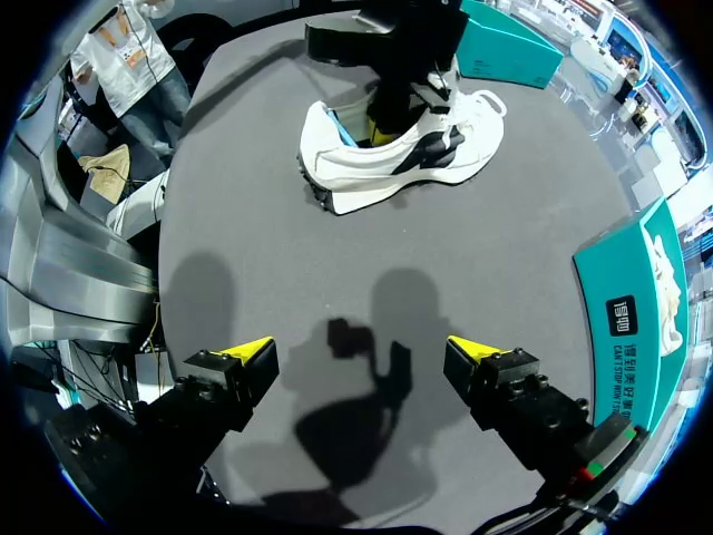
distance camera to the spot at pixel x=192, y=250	27 cm.
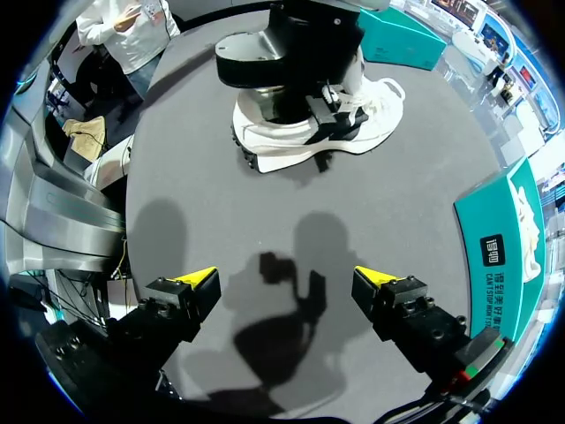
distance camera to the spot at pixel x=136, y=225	26 cm.
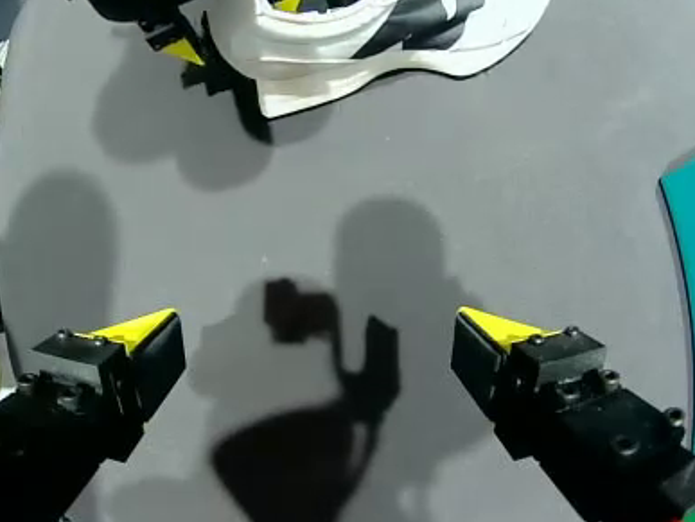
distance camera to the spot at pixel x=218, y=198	25 cm.
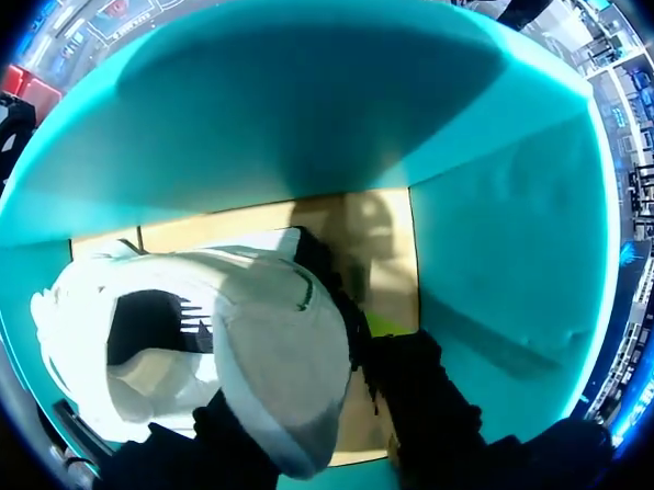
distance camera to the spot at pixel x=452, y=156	7 cm.
